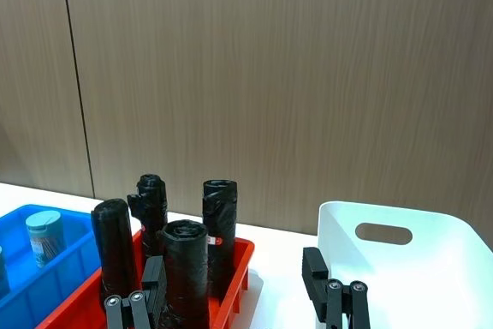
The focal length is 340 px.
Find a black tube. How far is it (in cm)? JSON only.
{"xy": [110, 215], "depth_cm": 36.9}
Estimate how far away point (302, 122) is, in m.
0.565
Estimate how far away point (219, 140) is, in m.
0.624
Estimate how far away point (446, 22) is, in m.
0.455
